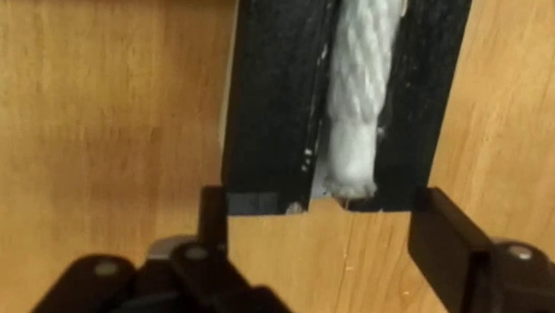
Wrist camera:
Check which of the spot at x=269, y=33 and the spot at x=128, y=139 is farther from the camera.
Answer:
spot at x=128, y=139
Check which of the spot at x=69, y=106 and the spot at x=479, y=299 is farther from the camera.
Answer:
spot at x=69, y=106
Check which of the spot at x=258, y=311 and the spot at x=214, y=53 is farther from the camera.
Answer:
spot at x=214, y=53
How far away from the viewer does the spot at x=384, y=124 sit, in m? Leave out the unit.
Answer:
0.177
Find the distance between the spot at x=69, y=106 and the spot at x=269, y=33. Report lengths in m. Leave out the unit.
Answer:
0.089
